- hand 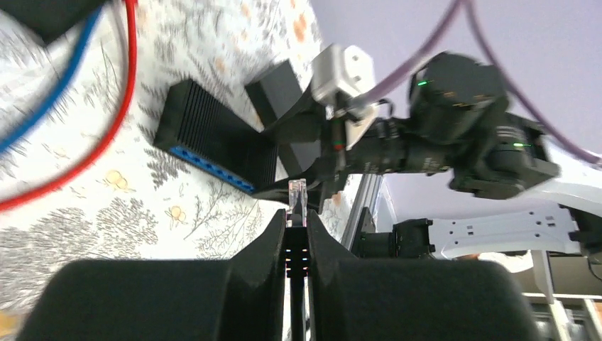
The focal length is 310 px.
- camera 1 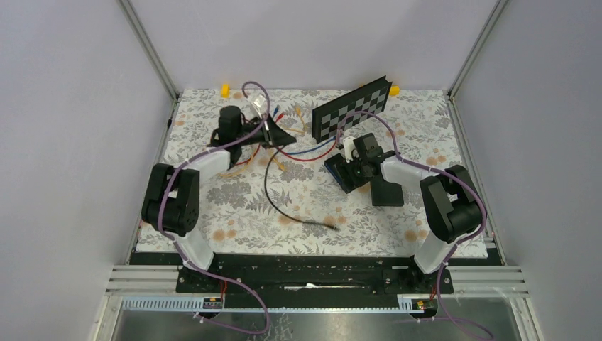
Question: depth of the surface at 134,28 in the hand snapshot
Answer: About 0.247 m.

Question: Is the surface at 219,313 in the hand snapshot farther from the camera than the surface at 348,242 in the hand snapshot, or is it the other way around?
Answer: The surface at 348,242 in the hand snapshot.

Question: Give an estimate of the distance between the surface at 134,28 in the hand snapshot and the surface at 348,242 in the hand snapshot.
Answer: About 0.478 m.

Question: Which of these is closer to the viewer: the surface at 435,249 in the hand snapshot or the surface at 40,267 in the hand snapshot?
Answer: The surface at 40,267 in the hand snapshot.

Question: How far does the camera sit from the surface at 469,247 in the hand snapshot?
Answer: About 0.485 m.

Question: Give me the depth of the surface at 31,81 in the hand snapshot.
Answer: About 0.190 m.

